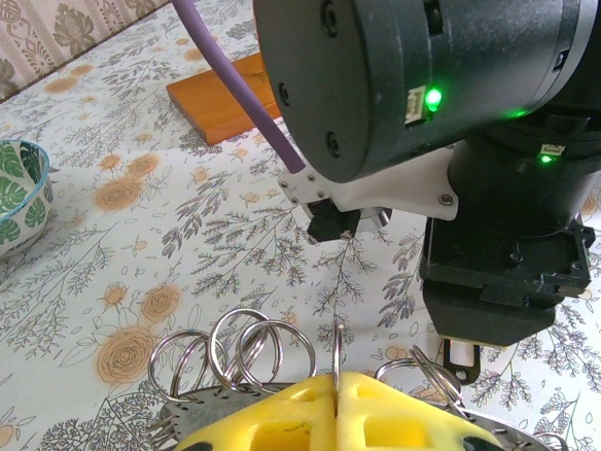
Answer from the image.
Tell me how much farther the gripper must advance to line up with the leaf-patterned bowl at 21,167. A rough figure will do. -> About 0.28m, forward only.
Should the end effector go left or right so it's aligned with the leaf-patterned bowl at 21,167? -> Left, judging by the image.
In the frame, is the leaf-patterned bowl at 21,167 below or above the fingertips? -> The leaf-patterned bowl at 21,167 appears above the fingertips in the frame.
